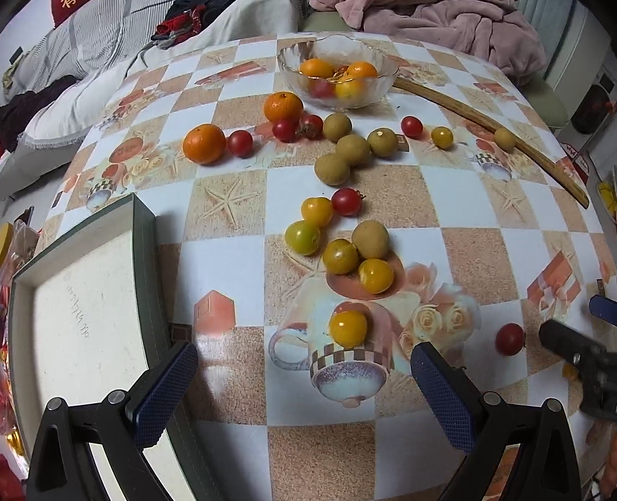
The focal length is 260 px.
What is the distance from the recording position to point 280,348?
0.147m

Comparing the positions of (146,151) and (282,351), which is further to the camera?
(146,151)

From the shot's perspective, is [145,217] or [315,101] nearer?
[145,217]

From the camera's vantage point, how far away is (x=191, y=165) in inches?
8.41

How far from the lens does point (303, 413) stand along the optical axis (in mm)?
130

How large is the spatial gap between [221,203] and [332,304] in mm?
116

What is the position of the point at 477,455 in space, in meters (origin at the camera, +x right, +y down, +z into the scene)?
(0.042, 0.049, 0.037)

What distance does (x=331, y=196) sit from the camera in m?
0.192

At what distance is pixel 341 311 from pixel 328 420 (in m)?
0.069

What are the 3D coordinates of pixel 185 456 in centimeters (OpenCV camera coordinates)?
(-6.5, 10.7, 9.0)

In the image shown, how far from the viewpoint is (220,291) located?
163 millimetres

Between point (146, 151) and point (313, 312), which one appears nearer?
point (313, 312)

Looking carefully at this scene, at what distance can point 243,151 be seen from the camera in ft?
0.671

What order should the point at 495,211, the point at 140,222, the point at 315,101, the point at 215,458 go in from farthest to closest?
the point at 315,101 → the point at 495,211 → the point at 140,222 → the point at 215,458

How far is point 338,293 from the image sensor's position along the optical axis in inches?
6.31

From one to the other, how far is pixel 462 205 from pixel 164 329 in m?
0.247

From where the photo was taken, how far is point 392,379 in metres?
0.136

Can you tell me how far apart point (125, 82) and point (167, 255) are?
46.4 cm

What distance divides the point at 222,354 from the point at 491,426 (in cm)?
14.7

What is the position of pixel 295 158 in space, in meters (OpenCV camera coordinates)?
(-0.010, -0.079, 0.210)

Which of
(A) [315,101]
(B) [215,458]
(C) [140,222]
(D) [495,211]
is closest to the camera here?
(B) [215,458]

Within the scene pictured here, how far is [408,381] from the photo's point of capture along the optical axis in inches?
5.32

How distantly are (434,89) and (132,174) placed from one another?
0.387m
